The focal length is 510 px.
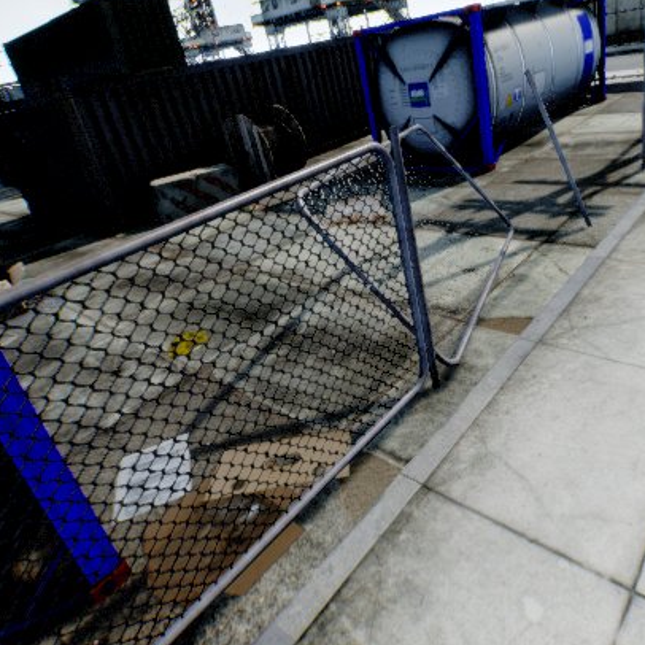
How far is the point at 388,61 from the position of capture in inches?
392

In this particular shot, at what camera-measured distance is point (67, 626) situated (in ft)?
11.2

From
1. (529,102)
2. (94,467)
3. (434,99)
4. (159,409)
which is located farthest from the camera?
(529,102)

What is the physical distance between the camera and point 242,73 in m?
12.4

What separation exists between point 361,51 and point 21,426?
32.6 feet

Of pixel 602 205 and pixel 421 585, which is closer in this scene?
pixel 421 585

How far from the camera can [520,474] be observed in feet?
11.2

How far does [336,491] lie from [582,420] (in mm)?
1854

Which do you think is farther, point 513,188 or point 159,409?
point 513,188

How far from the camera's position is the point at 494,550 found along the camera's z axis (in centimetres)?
302

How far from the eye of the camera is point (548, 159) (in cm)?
936

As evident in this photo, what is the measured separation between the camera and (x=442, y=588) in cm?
293

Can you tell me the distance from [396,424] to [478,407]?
67 centimetres

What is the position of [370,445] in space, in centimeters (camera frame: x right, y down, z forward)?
(40, 92, 400)

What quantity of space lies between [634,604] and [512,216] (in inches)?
225

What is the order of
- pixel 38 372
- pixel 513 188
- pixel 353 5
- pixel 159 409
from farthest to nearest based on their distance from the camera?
pixel 353 5 → pixel 513 188 → pixel 38 372 → pixel 159 409

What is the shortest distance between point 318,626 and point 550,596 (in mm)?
1243

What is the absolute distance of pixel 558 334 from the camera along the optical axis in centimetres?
456

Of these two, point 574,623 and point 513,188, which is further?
point 513,188

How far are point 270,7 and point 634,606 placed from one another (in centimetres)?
5427

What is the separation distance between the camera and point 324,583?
316 centimetres

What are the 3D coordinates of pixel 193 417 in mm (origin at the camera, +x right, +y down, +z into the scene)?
(-1138, 820, 4907)

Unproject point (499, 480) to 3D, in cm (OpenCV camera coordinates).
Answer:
(120, 103, 341)
